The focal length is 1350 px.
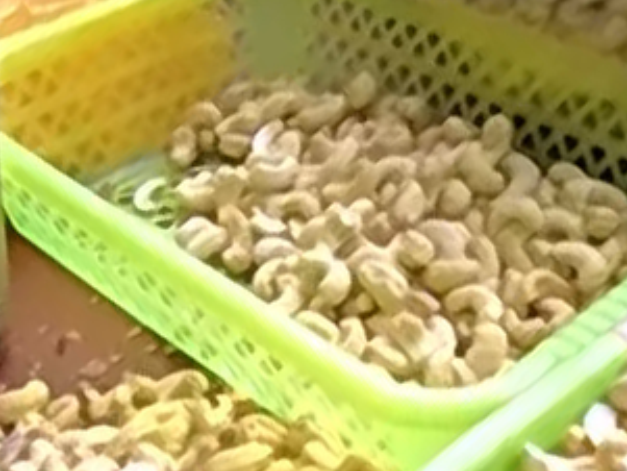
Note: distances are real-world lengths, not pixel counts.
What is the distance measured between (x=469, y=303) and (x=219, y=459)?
0.480ft

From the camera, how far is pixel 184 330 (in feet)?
1.80

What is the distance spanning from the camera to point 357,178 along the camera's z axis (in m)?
0.63

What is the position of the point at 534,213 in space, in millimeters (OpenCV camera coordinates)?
(95, -10, 584)

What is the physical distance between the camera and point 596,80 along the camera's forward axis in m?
0.62

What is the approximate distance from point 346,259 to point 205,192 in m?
0.10

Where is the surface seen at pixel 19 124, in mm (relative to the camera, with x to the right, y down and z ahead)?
(-143, -54, 650)

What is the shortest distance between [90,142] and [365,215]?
0.530 ft

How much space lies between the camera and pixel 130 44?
0.69 m

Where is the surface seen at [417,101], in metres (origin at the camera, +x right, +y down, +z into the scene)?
(0.052, -0.067, 0.670)

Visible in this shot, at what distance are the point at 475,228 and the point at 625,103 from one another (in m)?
0.09

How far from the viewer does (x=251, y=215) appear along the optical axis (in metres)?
0.63

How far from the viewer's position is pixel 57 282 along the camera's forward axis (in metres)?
0.62

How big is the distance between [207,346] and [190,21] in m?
0.22

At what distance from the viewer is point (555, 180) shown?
0.60m

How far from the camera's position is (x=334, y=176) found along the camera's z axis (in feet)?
2.08

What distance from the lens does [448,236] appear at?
0.59m
